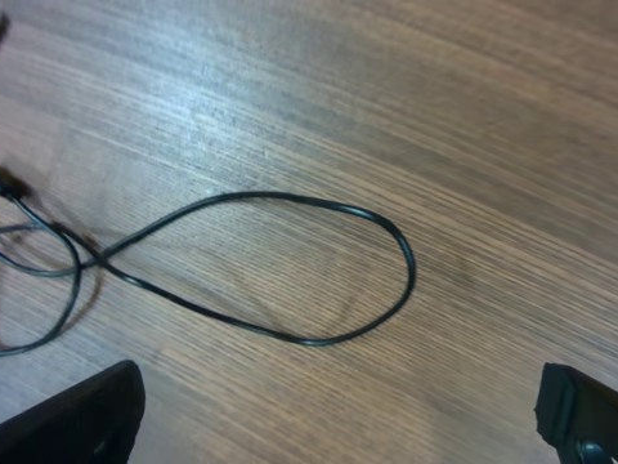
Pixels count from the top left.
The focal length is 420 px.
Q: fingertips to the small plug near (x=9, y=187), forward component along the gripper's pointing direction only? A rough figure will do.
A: 15 cm
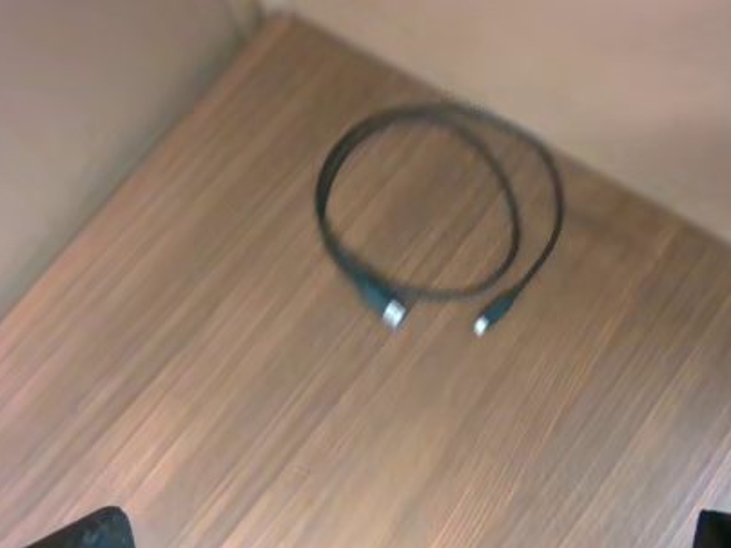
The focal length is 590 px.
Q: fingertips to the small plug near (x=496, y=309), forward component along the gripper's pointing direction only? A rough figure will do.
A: 31 cm
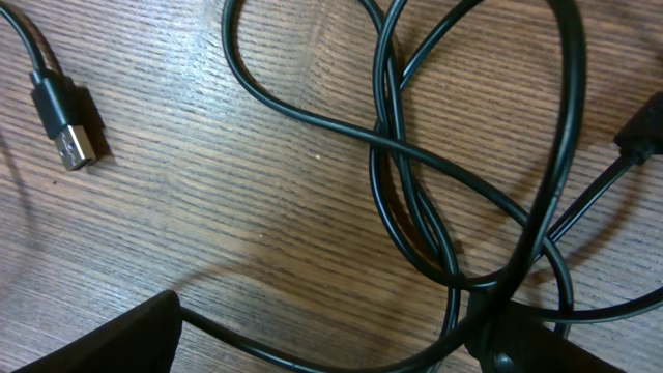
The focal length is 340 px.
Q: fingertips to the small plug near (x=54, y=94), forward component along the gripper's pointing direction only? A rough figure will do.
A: 4 cm
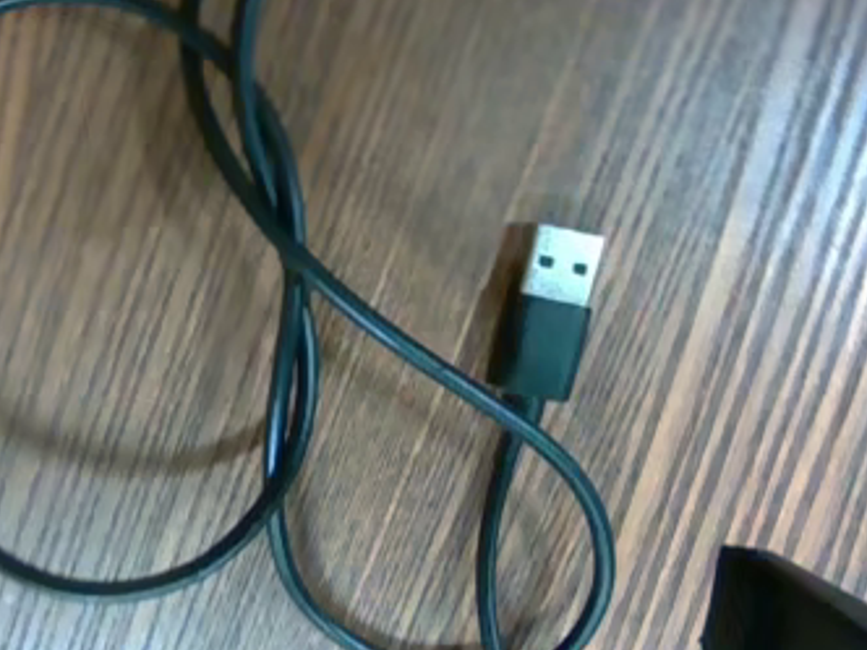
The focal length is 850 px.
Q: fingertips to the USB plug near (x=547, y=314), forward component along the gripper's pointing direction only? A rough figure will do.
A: 6 cm
